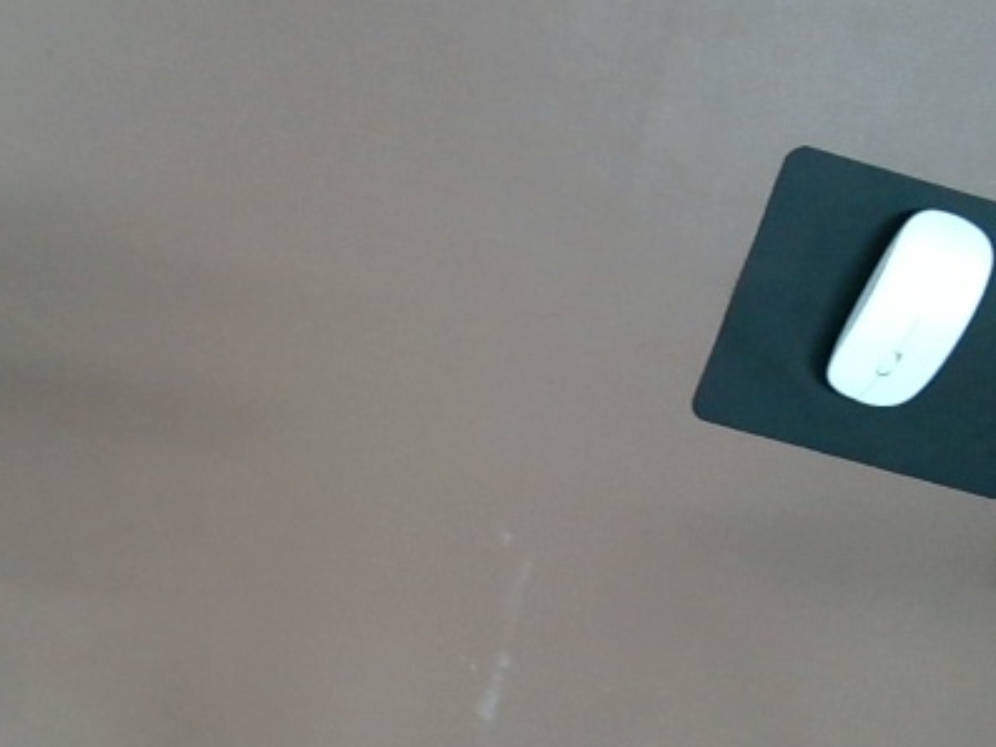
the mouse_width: 6.0 cm
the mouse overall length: 11.0 cm
